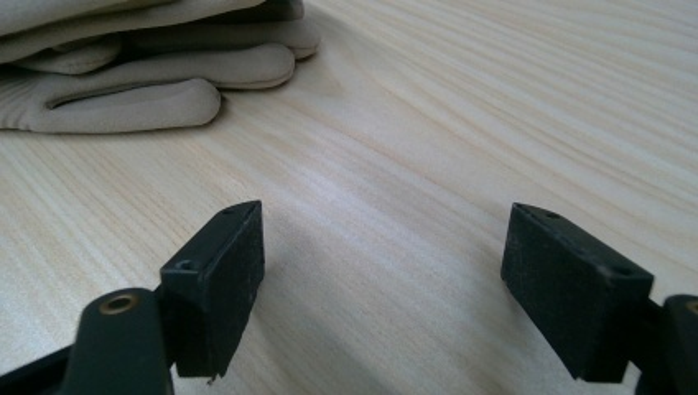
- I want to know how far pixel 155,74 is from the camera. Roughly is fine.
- About 5 in
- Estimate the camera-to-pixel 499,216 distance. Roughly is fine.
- About 5 in
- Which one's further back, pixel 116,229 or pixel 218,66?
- Pixel 218,66
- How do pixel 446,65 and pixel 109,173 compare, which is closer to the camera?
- Pixel 109,173
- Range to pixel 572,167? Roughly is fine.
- About 5 in
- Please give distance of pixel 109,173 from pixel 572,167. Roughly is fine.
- About 6 in
